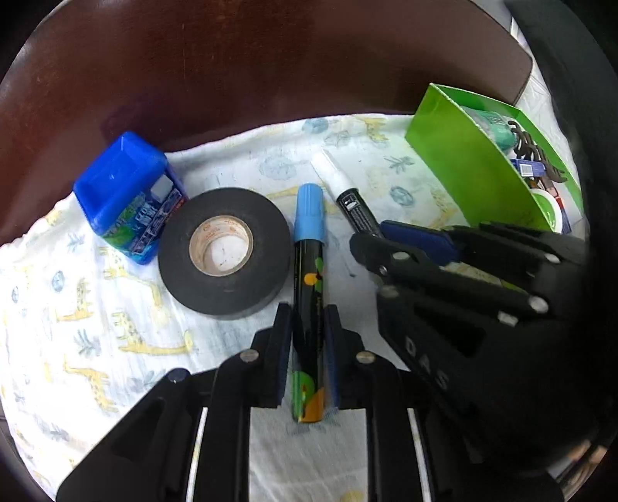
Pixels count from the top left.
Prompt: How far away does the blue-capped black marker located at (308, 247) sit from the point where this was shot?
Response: About 5.0 inches.

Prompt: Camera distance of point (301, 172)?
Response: About 6.5 inches.

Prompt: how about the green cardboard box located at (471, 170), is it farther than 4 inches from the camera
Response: Yes.

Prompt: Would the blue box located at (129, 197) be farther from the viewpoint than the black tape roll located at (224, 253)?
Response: No.

